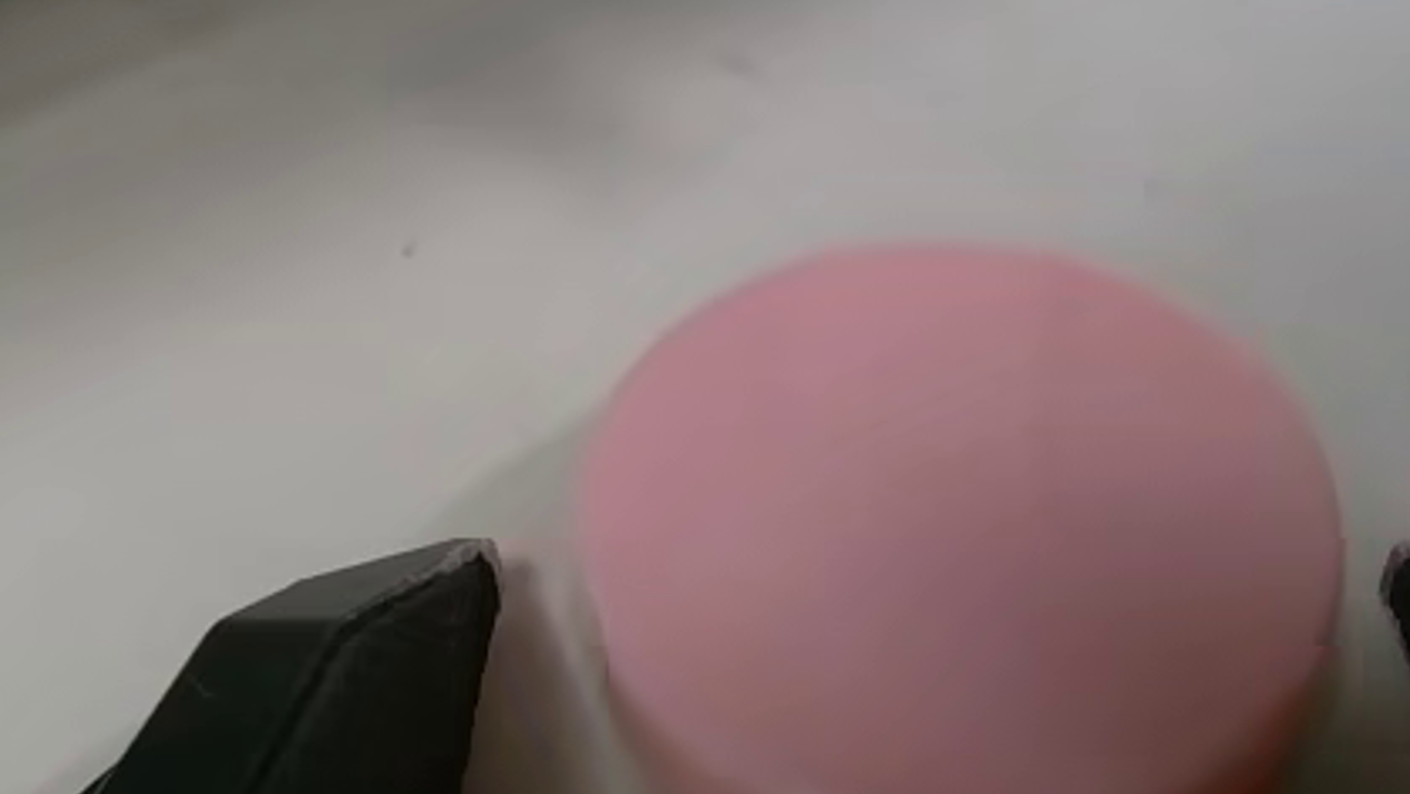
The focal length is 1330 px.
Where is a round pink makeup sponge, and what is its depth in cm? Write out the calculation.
Location: (957, 560)
Opposite edges: (590, 588), (1341, 588)
Size in the image = 1341 - 590 = 751 px
True size ≈ 4.9 cm
Depth = focal length × true size / size in the image = 1330 × 4.9 / 751 = 8.7 cm
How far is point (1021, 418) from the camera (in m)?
0.091
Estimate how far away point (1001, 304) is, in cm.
9.8
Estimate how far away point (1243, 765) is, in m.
0.081
